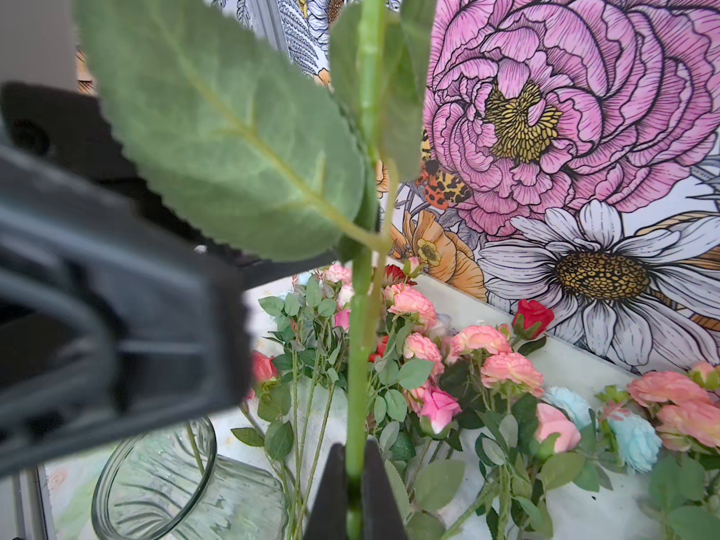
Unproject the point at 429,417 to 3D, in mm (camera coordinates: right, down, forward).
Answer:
(88, 176, 381)

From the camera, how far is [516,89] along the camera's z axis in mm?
389

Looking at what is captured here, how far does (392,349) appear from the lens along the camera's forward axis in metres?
0.432

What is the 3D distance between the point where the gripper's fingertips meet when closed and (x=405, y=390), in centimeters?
34.2

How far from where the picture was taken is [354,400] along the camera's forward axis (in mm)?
74

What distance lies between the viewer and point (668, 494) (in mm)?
321

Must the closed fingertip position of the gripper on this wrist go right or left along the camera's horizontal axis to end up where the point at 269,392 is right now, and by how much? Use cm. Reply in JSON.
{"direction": "left", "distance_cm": 14.6}

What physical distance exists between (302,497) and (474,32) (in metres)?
0.597

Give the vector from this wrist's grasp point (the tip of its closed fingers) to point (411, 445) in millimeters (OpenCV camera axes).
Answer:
(69, 162, 299)

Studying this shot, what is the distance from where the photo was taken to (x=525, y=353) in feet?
1.605

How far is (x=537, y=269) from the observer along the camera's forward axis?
0.496 m

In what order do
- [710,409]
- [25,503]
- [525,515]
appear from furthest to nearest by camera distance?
1. [25,503]
2. [710,409]
3. [525,515]

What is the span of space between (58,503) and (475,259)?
2.479 ft

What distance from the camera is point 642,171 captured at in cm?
34.8

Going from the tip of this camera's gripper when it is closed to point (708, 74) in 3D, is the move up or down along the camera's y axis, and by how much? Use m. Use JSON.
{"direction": "up", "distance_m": 0.216}

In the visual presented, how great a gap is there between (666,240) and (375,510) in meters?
0.469

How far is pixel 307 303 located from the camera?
57.0 cm

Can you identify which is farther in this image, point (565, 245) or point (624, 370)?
point (624, 370)

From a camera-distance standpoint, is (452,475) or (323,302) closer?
(452,475)

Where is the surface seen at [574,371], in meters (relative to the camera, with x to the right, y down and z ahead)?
(0.331, 0.148, 0.471)

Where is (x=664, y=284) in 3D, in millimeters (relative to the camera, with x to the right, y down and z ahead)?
(380, 17, 388)

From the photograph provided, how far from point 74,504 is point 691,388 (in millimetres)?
845

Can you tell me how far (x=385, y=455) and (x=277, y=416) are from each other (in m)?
0.175

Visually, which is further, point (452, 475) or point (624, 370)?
point (624, 370)

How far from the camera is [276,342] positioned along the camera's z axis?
1.880 feet

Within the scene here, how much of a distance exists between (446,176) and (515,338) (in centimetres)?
27.7

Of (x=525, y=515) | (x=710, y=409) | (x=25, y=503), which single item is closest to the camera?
(x=525, y=515)
